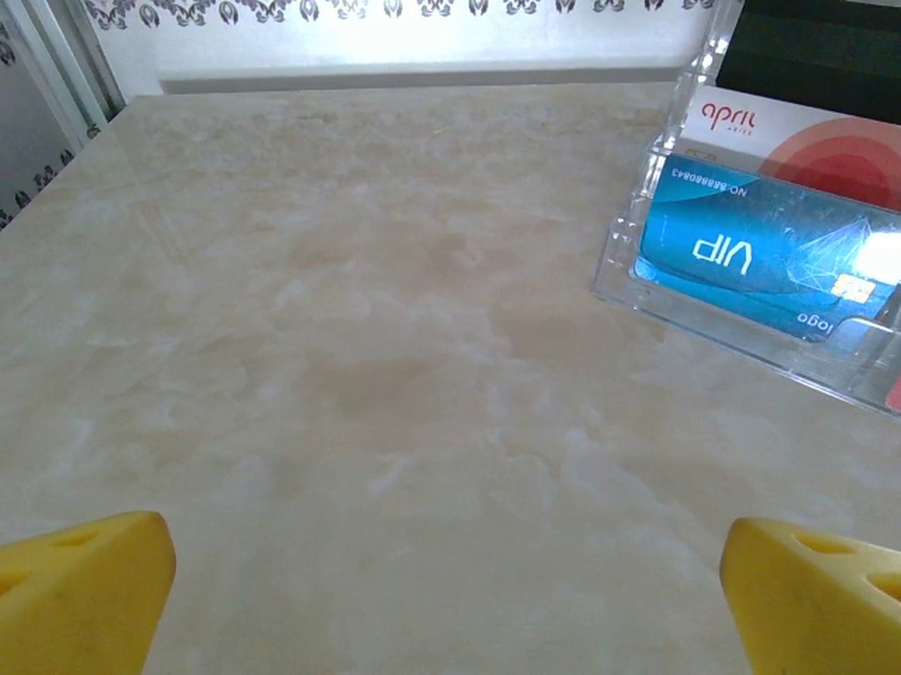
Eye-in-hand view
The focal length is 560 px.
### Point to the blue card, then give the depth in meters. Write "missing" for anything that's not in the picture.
(746, 260), 0.207m

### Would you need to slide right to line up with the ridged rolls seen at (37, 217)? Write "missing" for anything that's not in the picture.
missing

